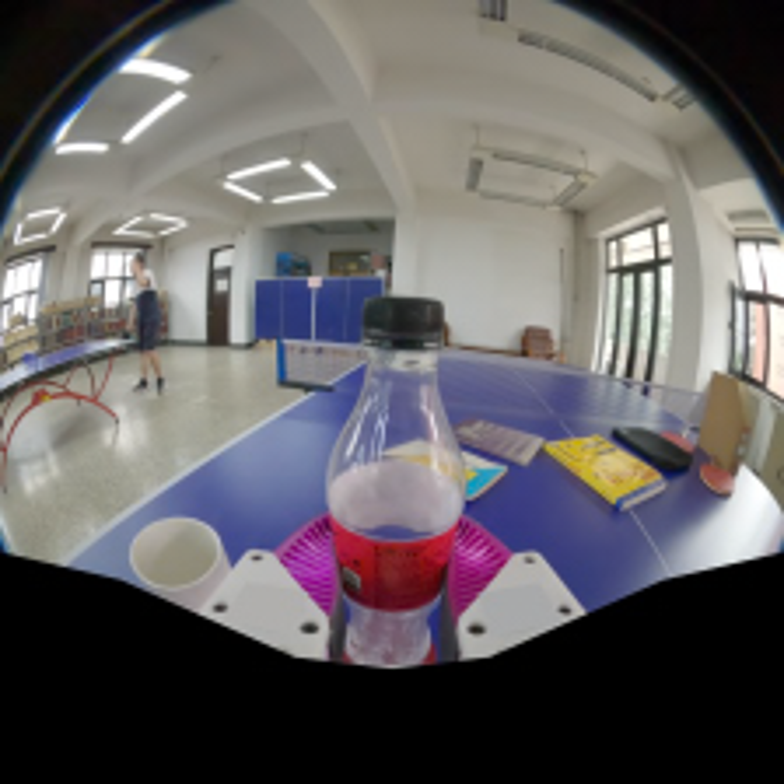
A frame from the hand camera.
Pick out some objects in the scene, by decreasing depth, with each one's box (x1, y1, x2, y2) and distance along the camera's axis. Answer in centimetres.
- blue partition panel: [256, 280, 284, 340]; 638.9 cm
- blue partition panel: [280, 280, 312, 340]; 628.0 cm
- blue partition panel: [315, 276, 350, 343]; 625.2 cm
- blue partition panel: [343, 276, 385, 343]; 603.6 cm
- brown chair: [522, 326, 556, 360]; 541.9 cm
- table tennis net: [276, 340, 368, 388]; 99.1 cm
- gray book: [455, 420, 542, 466]; 64.5 cm
- yellow book: [546, 434, 665, 511]; 45.3 cm
- white cup: [130, 518, 231, 609]; 19.4 cm

